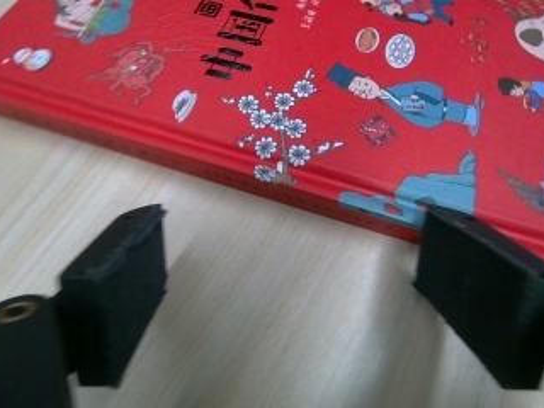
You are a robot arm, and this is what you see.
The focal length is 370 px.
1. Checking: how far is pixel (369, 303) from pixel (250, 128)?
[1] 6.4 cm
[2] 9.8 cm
1
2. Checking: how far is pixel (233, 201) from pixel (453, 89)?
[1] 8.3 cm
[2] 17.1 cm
1
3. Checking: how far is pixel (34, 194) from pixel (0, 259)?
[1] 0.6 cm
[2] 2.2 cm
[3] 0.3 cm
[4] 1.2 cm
2
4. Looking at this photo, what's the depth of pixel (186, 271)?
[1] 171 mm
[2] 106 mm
2
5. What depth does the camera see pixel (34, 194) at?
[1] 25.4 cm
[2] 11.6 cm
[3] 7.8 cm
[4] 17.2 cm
2
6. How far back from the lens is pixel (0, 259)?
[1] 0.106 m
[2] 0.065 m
1
